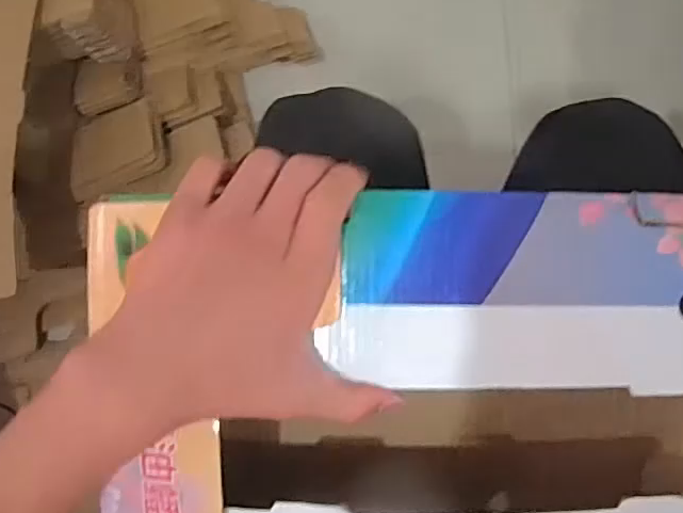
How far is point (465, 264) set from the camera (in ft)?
0.985

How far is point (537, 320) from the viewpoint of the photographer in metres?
0.297

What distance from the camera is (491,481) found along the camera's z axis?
37.8 cm

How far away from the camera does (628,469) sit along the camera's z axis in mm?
367

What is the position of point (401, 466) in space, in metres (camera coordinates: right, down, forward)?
(0.036, 0.127, 0.383)

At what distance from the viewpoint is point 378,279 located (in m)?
0.301

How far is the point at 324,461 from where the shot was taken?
386 mm

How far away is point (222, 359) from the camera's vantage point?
27.3 centimetres

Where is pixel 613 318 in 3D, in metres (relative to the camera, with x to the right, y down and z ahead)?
(0.130, 0.029, 0.293)

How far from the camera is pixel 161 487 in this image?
0.306 metres

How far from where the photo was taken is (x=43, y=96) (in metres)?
0.743
